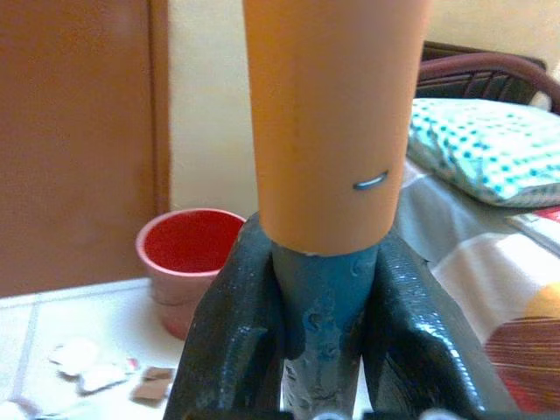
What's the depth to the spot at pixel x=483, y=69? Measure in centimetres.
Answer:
99.7
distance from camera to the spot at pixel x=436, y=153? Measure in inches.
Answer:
29.8
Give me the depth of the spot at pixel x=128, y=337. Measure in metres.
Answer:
0.951
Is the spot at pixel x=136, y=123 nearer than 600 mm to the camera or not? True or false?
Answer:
false
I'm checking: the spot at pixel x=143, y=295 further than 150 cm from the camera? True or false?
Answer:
false
